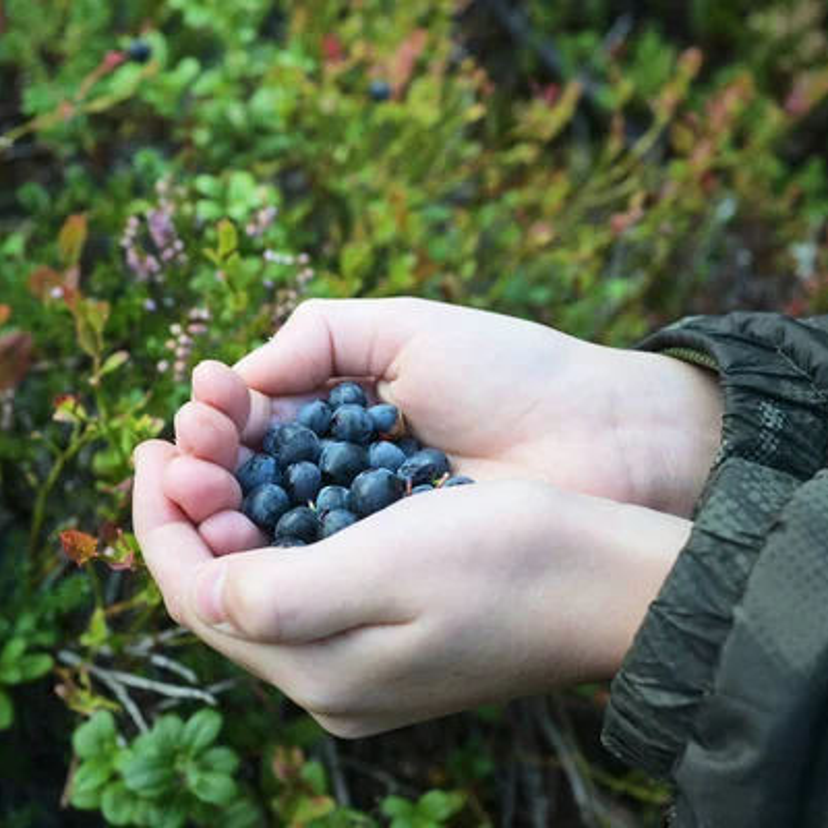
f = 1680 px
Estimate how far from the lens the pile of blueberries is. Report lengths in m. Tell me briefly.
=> Maybe 0.406 m.
